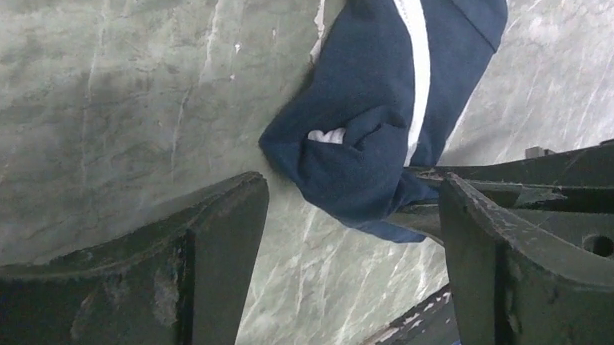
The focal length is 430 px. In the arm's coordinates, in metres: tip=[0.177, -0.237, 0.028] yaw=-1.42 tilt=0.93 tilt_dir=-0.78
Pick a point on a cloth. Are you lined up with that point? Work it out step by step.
Cloth: pixel (367, 124)
Spot straight below the gripper: (338, 174)
Gap right in the picture ≈ 0.012 m
Gap up in the picture ≈ 0.015 m
Picture right, in the arm's axes = (cos(yaw), sin(yaw)) = (cos(-1.42), sin(-1.42)) = (0.150, -0.989)
Picture up, in the arm's axes = (-sin(yaw), cos(yaw)) = (0.989, 0.150)
Move = gap right · picture right + gap up · picture up = 0.012 · (0.150, -0.989) + 0.015 · (0.989, 0.150) = (0.017, -0.010) m
New position = tip + move = (0.177, -0.237) + (0.017, -0.010) = (0.194, -0.247) m
Length of the move = √(0.017² + (-0.010)²) = 0.01972 m
Lined up (within 0.02 m)? 0.01972 < 0.02, so yes
